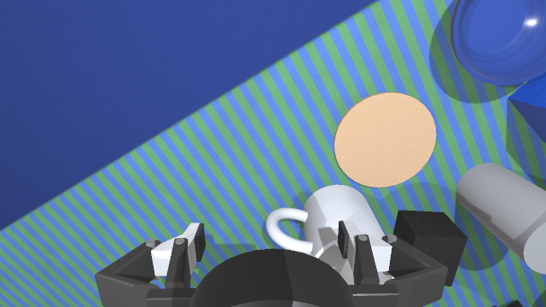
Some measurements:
Query: Work out how far the point at (354, 25) is from the camera's viewpoint.
Result: Around 234 mm.
Query: Work out how far the mug at pixel (326, 226) is from the camera's viewpoint.
Result: Around 233 mm.
Query: Work out how far the bowl at pixel (500, 39) is from the camera's viewpoint.
Result: Around 232 mm.
Query: Work out how far the coaster at pixel (385, 139) is from the camera's viewpoint.
Result: Around 263 mm.
Query: Work out how far the block at pixel (432, 237) is from the camera's viewpoint.
Result: Around 256 mm.
